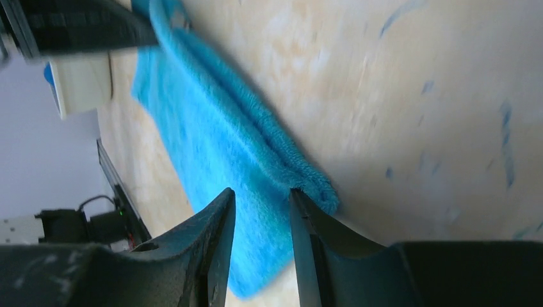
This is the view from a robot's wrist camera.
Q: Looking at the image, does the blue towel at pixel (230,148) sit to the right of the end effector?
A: No
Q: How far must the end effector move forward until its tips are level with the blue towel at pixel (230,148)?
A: ~0.040 metres
